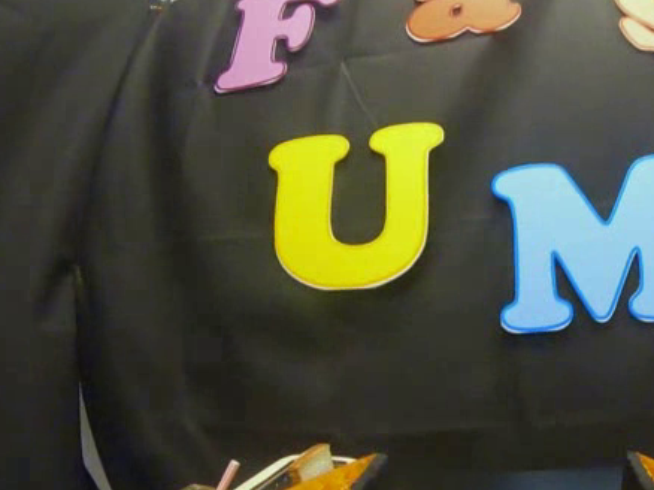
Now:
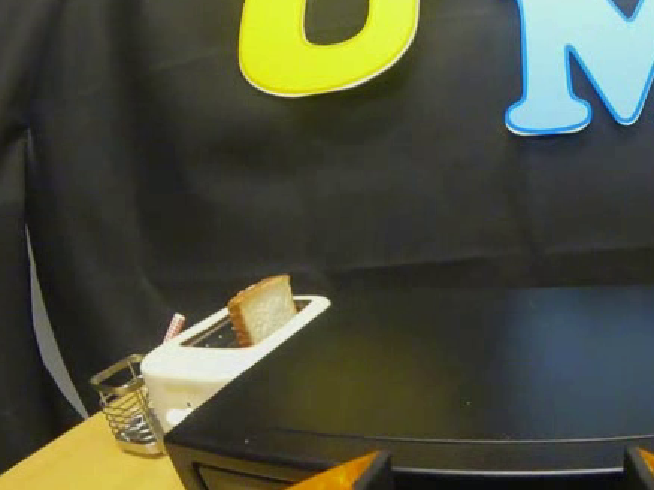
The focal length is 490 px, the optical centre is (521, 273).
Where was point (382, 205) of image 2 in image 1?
[401, 385]
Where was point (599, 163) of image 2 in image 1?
[580, 353]
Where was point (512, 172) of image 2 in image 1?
[508, 362]
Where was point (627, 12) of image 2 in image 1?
[605, 215]
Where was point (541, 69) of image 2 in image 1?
[530, 274]
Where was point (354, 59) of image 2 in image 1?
[375, 260]
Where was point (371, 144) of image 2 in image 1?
[391, 333]
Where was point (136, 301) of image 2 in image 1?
[186, 441]
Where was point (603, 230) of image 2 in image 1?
[585, 408]
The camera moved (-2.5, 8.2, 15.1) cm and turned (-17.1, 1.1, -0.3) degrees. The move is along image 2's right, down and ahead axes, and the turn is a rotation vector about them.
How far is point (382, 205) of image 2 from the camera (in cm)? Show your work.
Match in image 1: (401, 385)
Lens distortion: too large to triangulate
Estimated depth ≈ 64.9 cm
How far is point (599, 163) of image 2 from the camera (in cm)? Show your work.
Match in image 1: (580, 353)
Lens distortion: too large to triangulate
Estimated depth ≈ 63.8 cm
